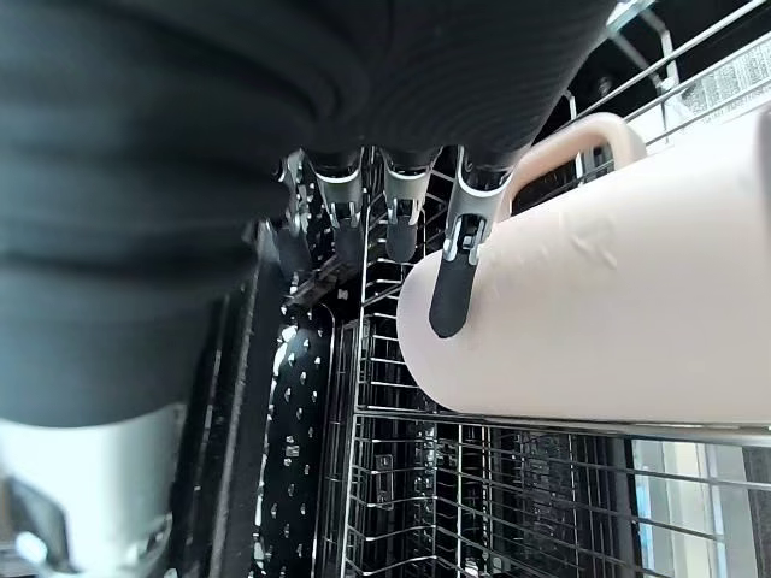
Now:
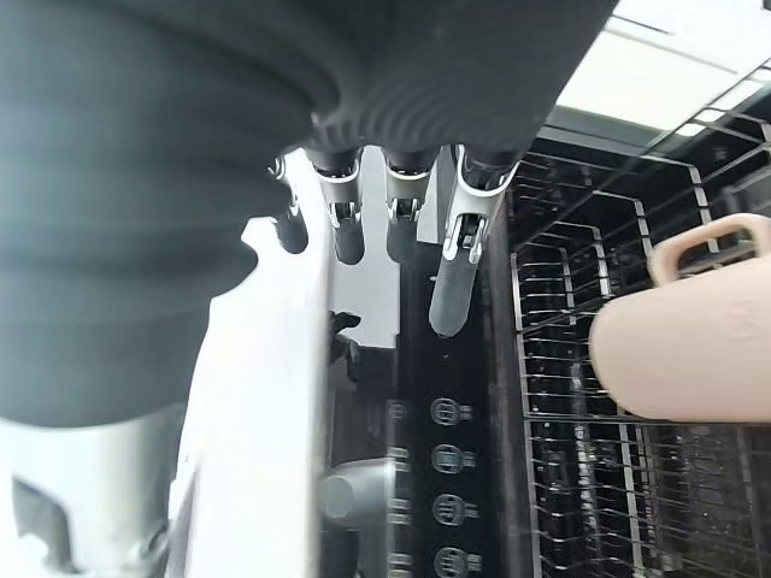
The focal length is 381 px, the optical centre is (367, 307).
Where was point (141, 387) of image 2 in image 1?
on the gripper
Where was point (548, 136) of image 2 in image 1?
hidden
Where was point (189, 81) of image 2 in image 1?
on the gripper
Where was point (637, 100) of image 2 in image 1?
hidden
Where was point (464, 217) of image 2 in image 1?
on the gripper
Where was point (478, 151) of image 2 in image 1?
on the gripper
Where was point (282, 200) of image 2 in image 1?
on the gripper
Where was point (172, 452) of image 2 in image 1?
on the gripper
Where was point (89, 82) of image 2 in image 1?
on the gripper
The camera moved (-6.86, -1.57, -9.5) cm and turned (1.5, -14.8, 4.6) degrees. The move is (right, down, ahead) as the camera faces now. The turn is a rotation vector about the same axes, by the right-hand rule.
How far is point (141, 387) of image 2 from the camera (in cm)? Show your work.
Match in image 1: it moves with the camera, so can't triangulate
Depth by eye ≈ 6.1 cm
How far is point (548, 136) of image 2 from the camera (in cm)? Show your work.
Match in image 1: hidden, so can't triangulate
Depth by eye ≈ 31.5 cm
